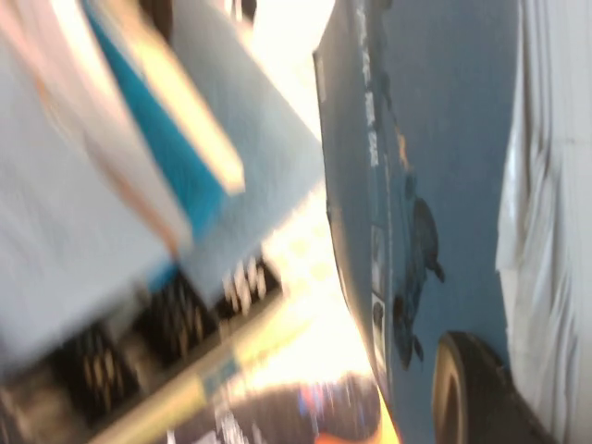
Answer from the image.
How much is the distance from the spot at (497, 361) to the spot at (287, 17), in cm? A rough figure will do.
~59 cm
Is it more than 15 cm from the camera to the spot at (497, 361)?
Nope
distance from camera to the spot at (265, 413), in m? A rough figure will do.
~0.48 m
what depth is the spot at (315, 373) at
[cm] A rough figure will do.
~53 cm
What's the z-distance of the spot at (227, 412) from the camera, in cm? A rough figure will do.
~47 cm
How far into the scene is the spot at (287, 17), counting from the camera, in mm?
~620 mm
